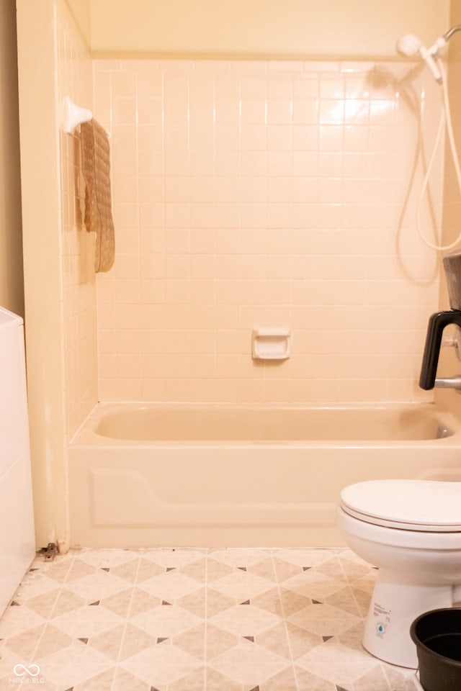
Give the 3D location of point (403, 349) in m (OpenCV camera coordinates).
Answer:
(0.81, 0.02, 3.37)

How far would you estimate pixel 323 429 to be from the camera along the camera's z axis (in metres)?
3.28

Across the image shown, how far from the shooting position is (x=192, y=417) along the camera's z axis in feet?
10.8

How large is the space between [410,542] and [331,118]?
2073 millimetres

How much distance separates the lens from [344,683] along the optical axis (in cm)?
188

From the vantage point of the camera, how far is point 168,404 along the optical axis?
3.35m

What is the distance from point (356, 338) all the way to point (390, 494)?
141 centimetres

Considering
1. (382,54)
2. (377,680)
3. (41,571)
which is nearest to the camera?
(377,680)

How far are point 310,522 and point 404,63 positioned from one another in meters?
2.07

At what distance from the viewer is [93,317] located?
3.25 metres

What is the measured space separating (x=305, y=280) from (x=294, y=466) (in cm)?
98

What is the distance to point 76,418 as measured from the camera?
285cm

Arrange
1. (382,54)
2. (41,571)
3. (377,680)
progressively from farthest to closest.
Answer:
(382,54), (41,571), (377,680)

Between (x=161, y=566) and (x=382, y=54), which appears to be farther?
(x=382, y=54)

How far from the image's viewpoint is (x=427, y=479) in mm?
2752

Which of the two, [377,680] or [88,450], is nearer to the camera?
[377,680]

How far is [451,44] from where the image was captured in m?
3.13

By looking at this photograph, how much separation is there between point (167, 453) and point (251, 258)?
3.51 ft

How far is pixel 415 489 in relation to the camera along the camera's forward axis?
81.6 inches

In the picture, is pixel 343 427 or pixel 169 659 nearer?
pixel 169 659

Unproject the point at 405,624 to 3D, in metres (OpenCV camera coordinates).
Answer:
(0.48, 0.77, 1.97)

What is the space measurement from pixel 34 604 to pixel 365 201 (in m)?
2.19

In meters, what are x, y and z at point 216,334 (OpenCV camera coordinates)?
(-0.07, -0.05, 3.34)
